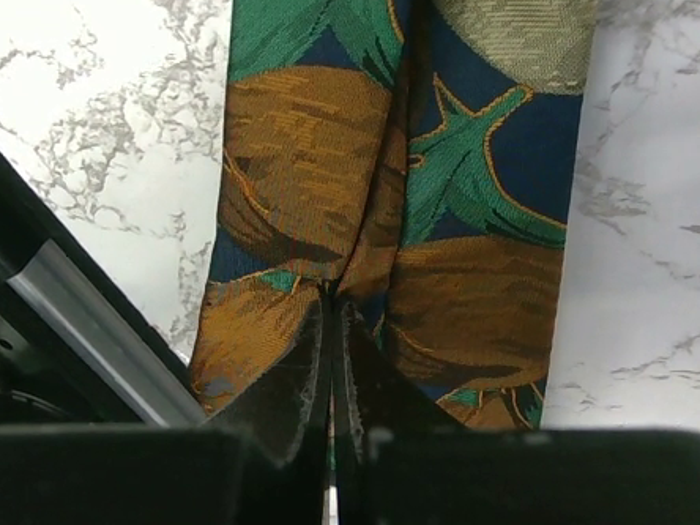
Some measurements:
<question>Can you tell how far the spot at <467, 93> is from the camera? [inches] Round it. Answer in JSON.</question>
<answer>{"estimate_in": 5}</answer>
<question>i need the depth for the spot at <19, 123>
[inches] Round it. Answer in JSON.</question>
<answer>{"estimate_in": 7}</answer>
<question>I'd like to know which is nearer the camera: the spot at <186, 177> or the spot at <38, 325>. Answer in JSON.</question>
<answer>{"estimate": "spot at <186, 177>"}</answer>
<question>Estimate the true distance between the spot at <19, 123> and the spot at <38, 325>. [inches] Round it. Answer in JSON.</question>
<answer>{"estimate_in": 4}</answer>
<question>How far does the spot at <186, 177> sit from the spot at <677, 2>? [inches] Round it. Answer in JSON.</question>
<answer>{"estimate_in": 5}</answer>
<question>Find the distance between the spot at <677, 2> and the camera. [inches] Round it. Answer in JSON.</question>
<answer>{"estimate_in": 4}</answer>
